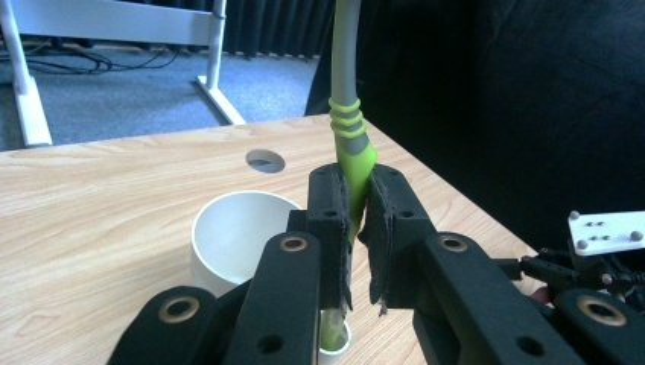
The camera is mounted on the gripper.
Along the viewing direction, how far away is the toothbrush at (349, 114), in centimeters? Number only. 9.3
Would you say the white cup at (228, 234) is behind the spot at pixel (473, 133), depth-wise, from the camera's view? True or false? false
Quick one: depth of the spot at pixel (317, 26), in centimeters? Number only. 259.6
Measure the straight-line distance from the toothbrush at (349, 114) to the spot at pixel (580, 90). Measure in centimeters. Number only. 112.6
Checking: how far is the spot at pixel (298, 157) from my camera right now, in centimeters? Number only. 44.7
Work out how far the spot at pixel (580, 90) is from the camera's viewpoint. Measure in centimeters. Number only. 92.4
